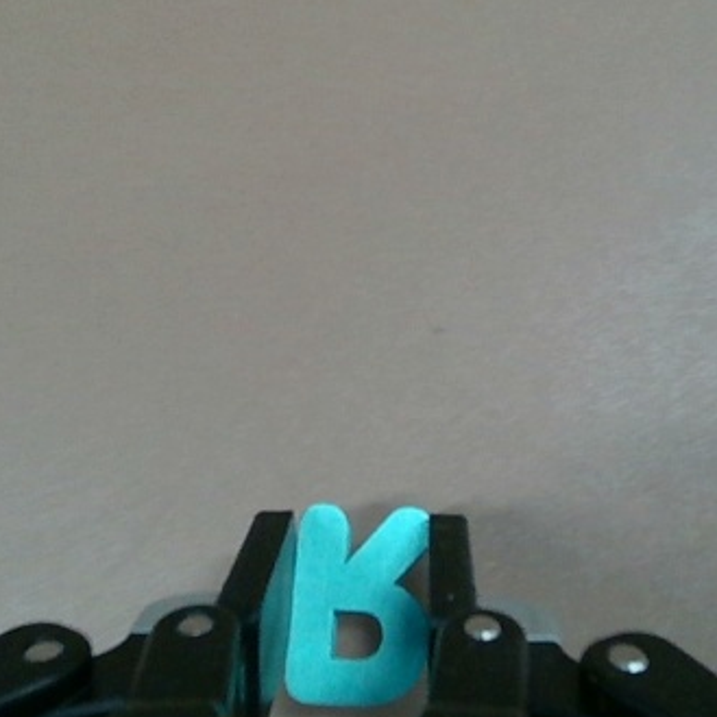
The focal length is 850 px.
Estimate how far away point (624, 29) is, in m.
0.212
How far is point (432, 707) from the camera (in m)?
0.094
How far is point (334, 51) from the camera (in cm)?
21.3
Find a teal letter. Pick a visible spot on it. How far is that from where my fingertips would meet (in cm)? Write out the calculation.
Where the fingertips would meet: at (359, 590), depth ~ 16.4 cm
Teal letter: at (334, 582), depth ~ 15.4 cm
Forward = object depth - fingertip depth = 15.4 - 16.4 = -1.0 cm
Right of the fingertips ~ -0.4 cm
Down from the fingertips ~ -0.5 cm
Straight-line distance = sqrt(forward**2 + right**2 + down**2) = sqrt((-1.0)**2 + (-0.4)**2 + (-0.5)**2) = 1.2 cm
